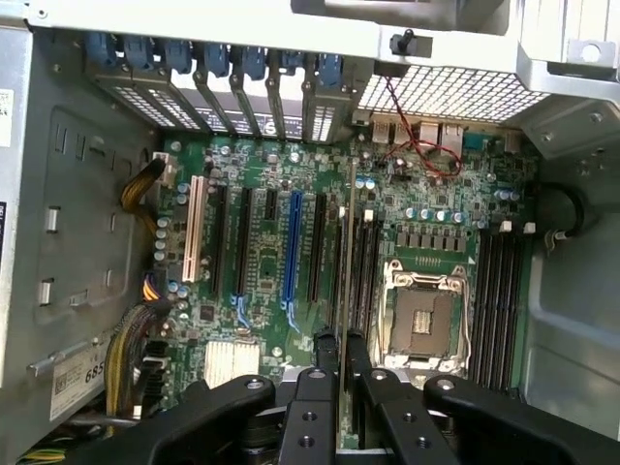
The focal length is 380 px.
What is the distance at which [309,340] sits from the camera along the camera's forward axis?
0.322 metres

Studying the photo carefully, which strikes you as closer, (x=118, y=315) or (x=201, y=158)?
(x=118, y=315)

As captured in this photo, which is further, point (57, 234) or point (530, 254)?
point (530, 254)

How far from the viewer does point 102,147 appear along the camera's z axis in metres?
0.237

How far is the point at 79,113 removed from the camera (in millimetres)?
210

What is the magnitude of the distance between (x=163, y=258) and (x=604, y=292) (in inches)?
12.72

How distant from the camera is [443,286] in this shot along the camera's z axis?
0.323 meters

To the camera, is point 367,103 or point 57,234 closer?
point 57,234

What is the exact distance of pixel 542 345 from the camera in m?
0.306

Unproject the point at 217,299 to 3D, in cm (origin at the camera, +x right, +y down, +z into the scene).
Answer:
(-7.7, 5.3, 32.0)

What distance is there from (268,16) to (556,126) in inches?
7.75

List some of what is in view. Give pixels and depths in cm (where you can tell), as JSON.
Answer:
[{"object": "ram", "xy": [348, 252]}, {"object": "socket", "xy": [426, 325], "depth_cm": 32.3}]

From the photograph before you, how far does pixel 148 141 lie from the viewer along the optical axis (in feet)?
1.005

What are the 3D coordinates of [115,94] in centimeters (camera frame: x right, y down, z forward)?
(-12.0, -8.9, 23.5)

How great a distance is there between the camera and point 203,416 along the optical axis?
0.283 ft

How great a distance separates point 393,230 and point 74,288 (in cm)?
23.6

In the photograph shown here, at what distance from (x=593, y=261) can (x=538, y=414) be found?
226mm

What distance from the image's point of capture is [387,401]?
9.4cm
